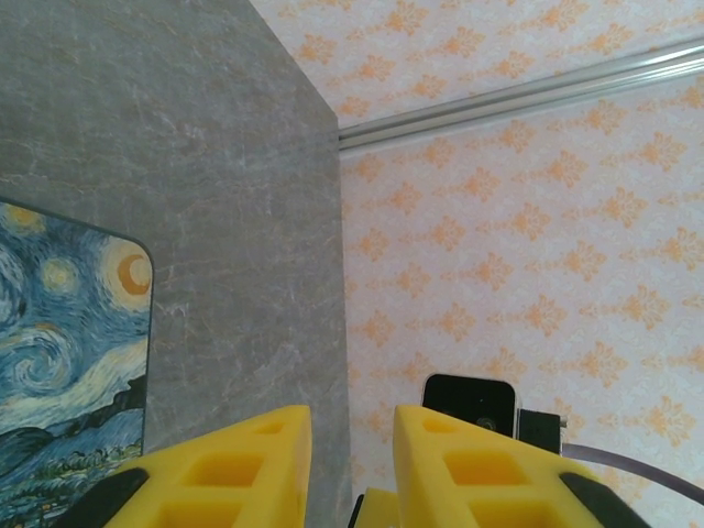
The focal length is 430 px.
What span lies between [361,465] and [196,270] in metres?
0.43

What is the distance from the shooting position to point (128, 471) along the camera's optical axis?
0.06 meters

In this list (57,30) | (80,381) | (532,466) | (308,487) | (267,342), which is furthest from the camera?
(308,487)

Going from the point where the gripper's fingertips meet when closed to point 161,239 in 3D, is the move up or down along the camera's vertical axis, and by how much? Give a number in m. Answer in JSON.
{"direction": "up", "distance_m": 0.054}

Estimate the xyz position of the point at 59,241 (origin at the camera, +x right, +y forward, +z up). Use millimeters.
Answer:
(-115, 172, 9)

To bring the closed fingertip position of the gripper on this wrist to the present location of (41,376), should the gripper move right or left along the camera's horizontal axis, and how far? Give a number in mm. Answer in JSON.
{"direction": "left", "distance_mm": 115}

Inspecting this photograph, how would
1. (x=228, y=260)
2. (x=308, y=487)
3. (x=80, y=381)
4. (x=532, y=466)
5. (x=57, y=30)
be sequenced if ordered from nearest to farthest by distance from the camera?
(x=532, y=466)
(x=80, y=381)
(x=57, y=30)
(x=228, y=260)
(x=308, y=487)

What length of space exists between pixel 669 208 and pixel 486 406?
560 millimetres

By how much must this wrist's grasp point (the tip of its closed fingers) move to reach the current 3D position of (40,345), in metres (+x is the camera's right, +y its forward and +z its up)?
(-0.115, 0.066, 0.005)

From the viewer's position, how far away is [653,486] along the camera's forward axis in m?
0.52

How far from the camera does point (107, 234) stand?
0.631ft

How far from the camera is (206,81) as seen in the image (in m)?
0.40

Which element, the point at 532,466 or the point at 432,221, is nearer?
the point at 532,466

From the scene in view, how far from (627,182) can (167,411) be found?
0.65 meters

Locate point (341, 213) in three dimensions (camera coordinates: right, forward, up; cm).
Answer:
(-0.9, 76.9, 9.1)

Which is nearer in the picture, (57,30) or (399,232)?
(57,30)

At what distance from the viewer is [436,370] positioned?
646 millimetres

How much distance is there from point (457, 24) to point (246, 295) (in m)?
0.44

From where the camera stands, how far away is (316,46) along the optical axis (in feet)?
1.90

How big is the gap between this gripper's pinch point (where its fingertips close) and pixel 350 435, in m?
0.57

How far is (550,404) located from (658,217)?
0.967ft

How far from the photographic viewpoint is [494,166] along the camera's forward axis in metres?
0.69

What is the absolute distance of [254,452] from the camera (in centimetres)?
7.1

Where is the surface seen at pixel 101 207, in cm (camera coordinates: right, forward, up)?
(-15.9, 27.9, 3.7)

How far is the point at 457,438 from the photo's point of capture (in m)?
0.07

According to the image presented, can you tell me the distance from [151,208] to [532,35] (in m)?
0.54

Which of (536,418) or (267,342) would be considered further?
(267,342)
